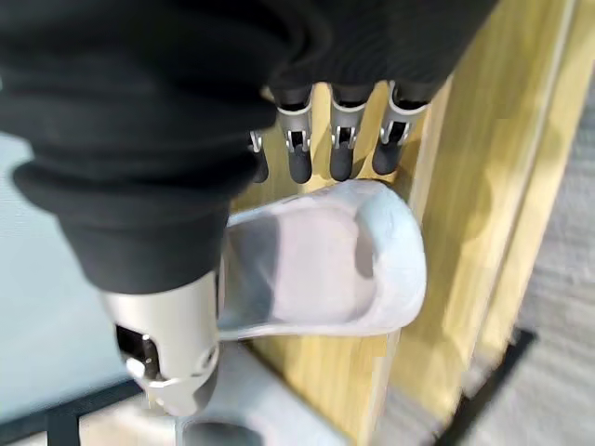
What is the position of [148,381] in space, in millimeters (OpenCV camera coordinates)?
(-31, 33, 67)

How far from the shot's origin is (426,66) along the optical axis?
0.223 feet

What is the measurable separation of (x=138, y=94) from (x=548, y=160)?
27.8cm

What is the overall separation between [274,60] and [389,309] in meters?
0.089

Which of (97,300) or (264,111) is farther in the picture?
(97,300)

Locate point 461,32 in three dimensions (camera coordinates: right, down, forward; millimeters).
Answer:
(36, -42, 59)

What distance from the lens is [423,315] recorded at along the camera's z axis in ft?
0.495

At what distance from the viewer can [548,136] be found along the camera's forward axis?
209mm

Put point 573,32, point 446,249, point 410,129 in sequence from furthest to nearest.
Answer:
1. point 573,32
2. point 446,249
3. point 410,129

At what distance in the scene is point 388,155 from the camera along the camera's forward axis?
4.91 inches

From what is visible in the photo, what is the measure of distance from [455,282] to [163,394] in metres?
0.130

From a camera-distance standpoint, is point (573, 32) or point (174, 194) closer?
point (174, 194)

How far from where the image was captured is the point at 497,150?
119mm

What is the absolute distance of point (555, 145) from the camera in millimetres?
210

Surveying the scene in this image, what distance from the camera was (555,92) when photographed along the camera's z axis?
0.200m

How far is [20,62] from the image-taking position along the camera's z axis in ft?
0.128

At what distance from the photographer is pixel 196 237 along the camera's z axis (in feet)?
0.184

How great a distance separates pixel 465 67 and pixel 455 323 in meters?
0.115

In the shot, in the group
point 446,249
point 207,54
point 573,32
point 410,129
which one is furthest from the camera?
point 573,32

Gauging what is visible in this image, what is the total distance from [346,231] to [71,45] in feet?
0.320

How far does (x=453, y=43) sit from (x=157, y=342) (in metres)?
0.089

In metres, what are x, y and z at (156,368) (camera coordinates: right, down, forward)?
(-0.028, 0.029, 0.065)
